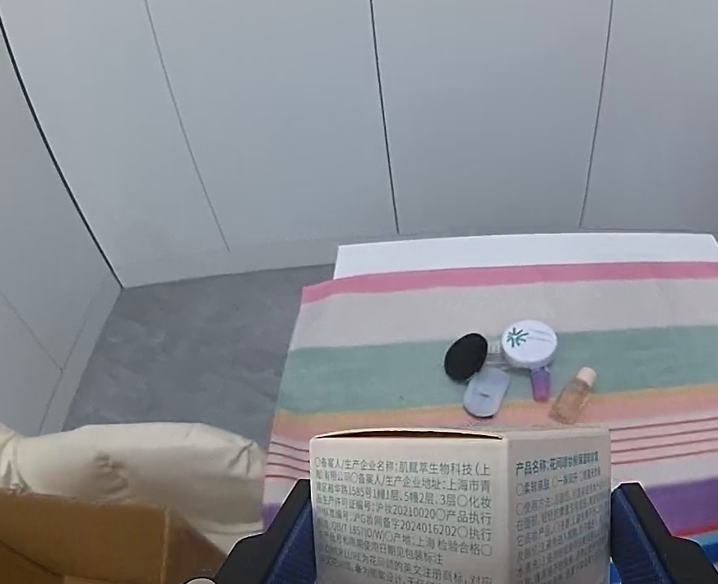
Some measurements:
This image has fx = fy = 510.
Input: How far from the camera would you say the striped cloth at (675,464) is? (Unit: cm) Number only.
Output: 39.2
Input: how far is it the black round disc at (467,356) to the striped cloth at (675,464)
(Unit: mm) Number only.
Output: 239
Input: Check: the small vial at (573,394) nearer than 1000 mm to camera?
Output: Yes.
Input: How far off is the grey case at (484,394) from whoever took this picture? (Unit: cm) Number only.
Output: 48.6
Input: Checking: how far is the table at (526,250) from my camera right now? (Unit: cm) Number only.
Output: 63.6
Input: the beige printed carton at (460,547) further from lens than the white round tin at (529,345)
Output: No.
